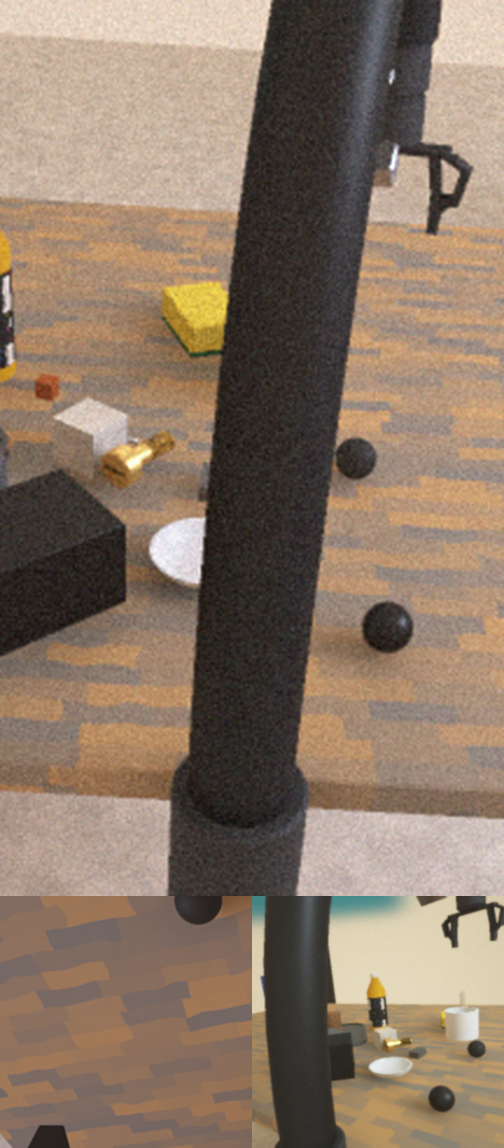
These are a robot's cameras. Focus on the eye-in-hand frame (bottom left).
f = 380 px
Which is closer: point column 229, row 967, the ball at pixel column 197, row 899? Comparing point column 229, row 967 with the ball at pixel column 197, row 899, the nearer to the camera is the ball at pixel column 197, row 899.
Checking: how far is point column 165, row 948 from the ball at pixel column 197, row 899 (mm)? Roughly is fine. The Euclidean distance from point column 165, row 948 to the ball at pixel column 197, row 899 measures 80 mm.
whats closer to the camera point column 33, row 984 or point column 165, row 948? Of point column 33, row 984 and point column 165, row 948, the shallower in depth is point column 165, row 948.
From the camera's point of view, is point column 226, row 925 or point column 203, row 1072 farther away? In this photo, of point column 203, row 1072 and point column 226, row 925, the more distant one is point column 203, row 1072.
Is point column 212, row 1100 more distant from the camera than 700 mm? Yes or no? no
